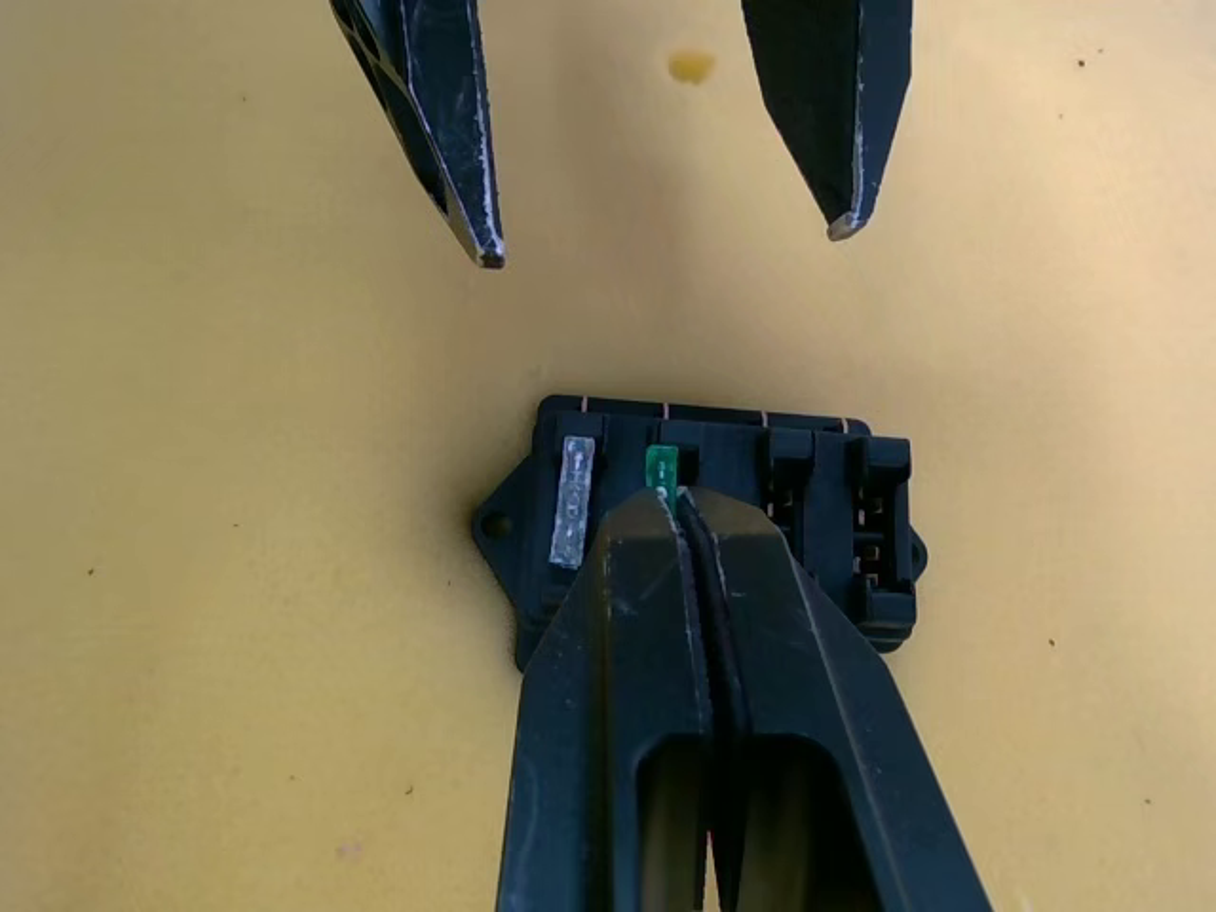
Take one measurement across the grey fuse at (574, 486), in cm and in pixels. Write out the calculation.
Real span ≈ 2.2 cm
Edge pixels: (564, 569), (581, 437)
Span in the image = sqrt((581 - 564)^2 + (569 - 437)^2) = 133 px
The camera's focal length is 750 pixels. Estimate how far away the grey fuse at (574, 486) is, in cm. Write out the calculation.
Distance from the camera = focal length * real span / span in the image = 750 * 2.2 / 133 = 12.4 cm
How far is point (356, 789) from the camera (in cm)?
11.3
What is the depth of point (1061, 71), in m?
0.195
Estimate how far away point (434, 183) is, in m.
0.096
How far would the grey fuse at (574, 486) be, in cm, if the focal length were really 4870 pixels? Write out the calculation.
Distance from the camera = focal length * real span / span in the image = 4870 * 2.2 / 133 = 80.6 cm
